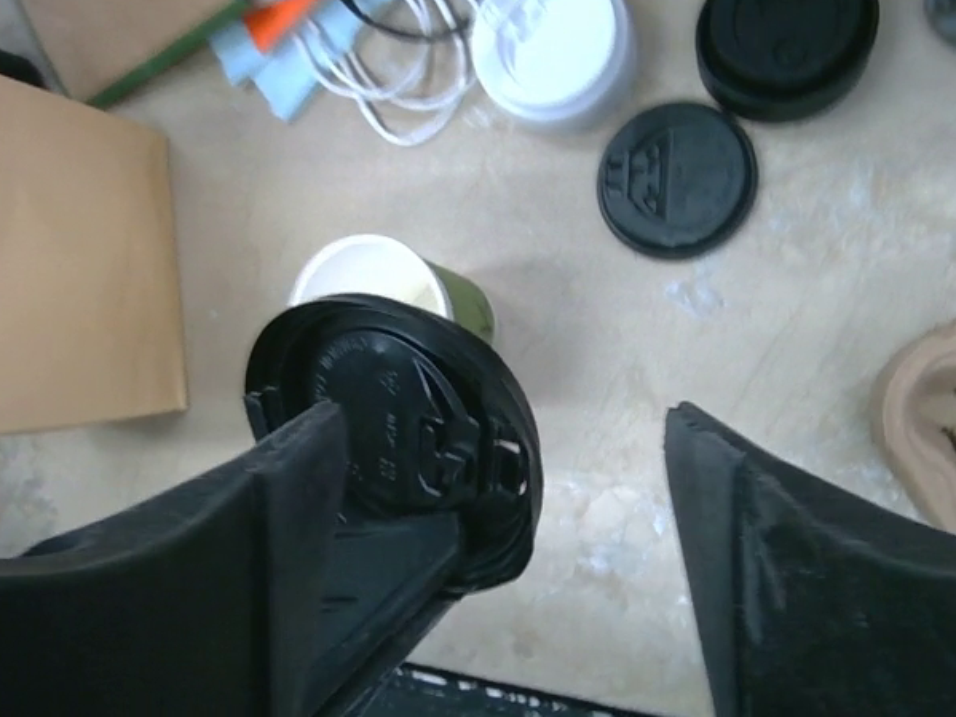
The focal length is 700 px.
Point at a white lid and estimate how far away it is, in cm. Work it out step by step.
Pixel: (543, 37)
Edge pixels: (471, 46), (616, 19)
Apparent size = √((616 - 471)² + (46 - 19)²) = 147 px
True size ≈ 8.1 cm
Distance from the camera = focal length · true size / apparent size = 700 · 8.1 / 147 = 38.6 cm
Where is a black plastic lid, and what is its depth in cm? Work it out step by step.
Pixel: (356, 350)
Edge pixels: (277, 318), (536, 518)
Apparent size = √((536 - 277)² + (518 - 318)²) = 327 px
True size ≈ 8.3 cm
Distance from the camera = focal length · true size / apparent size = 700 · 8.3 / 327 = 17.8 cm
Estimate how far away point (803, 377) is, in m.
0.38
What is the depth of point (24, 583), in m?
0.05
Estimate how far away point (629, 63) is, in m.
0.39
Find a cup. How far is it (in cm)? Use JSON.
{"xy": [366, 262], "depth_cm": 34.6}
